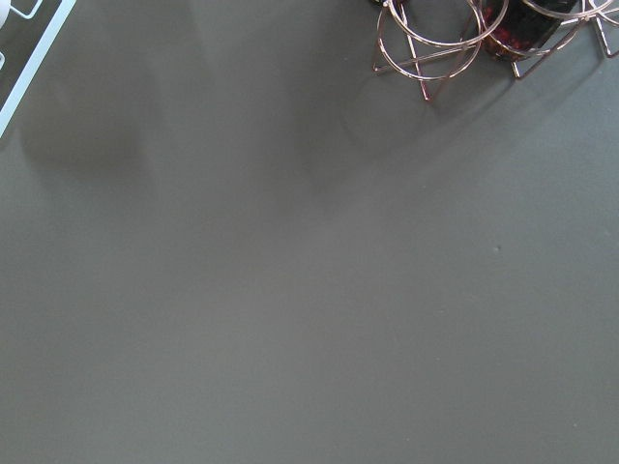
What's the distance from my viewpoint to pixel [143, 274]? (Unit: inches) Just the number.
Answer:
16.7
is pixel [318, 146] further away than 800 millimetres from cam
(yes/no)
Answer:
no
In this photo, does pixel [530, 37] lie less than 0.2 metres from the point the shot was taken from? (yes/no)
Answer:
no
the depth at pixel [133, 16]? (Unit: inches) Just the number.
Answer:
17.6
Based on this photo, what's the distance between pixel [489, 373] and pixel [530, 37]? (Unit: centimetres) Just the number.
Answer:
29.4
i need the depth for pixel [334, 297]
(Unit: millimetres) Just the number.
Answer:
416
